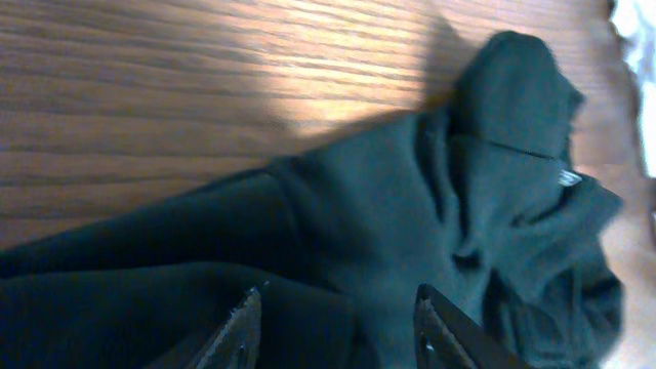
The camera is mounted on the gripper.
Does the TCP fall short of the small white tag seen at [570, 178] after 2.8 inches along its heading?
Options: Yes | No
Yes
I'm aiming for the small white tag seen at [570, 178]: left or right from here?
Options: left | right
right
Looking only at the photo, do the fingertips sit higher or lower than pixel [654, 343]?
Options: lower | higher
higher
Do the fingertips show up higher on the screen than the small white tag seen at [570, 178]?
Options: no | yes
no
